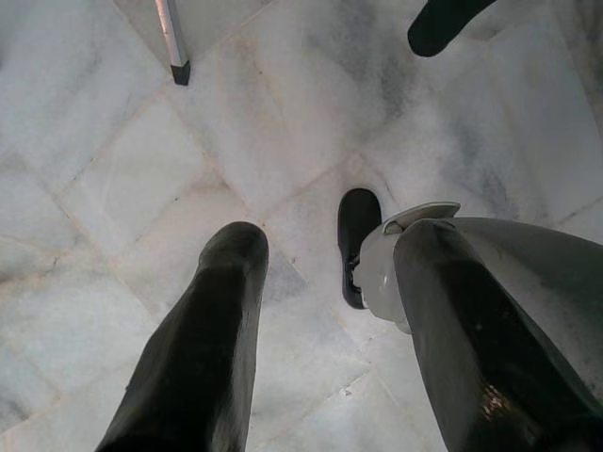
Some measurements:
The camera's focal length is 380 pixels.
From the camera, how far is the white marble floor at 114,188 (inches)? 25.0
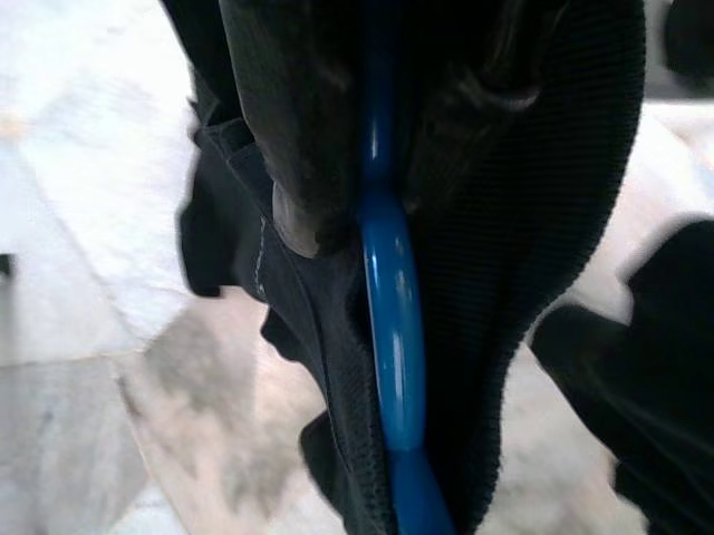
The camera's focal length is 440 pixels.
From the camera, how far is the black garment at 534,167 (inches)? 2.9
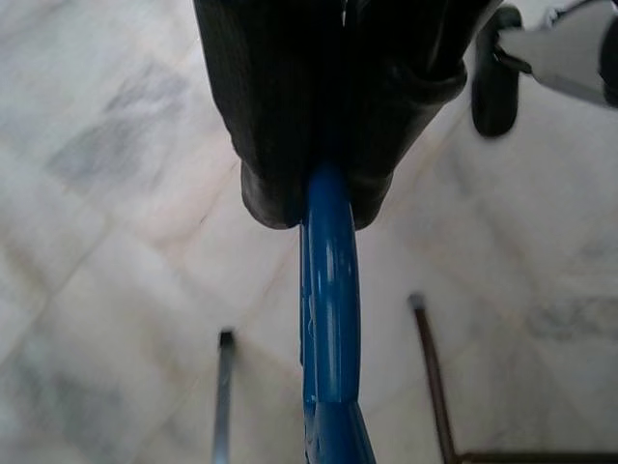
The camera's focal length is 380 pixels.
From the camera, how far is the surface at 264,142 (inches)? 2.6
